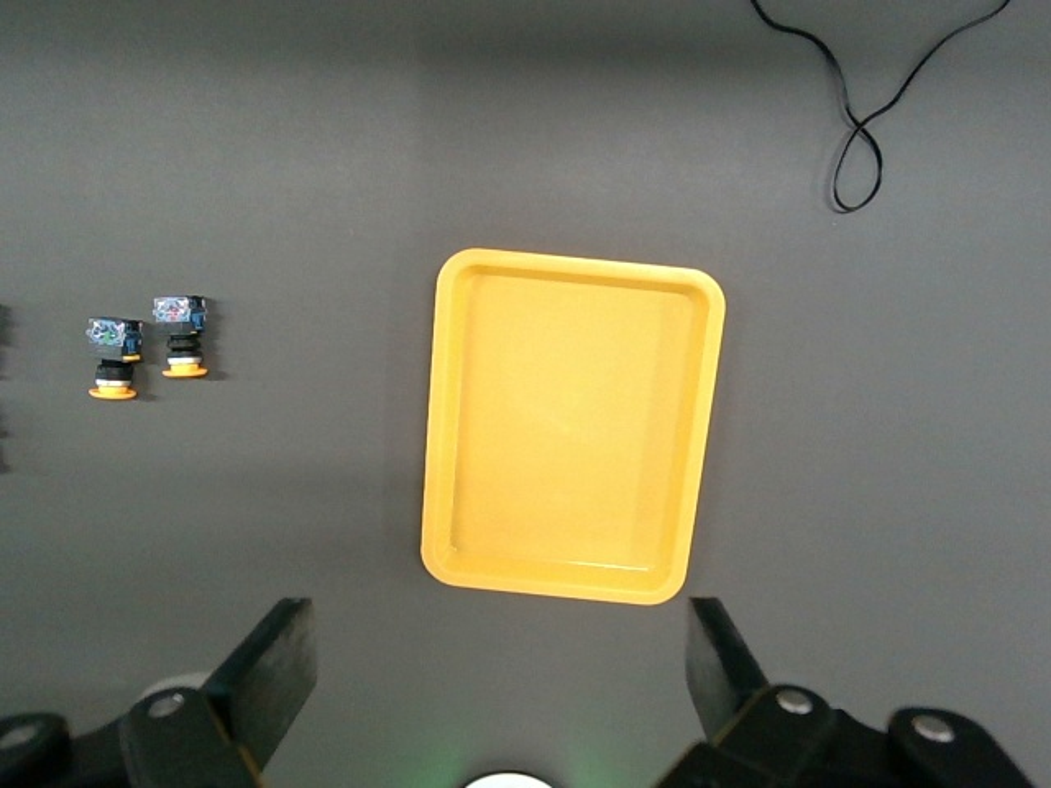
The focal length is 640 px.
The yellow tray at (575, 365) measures 26 cm across.
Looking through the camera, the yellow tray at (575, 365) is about 62 cm away.
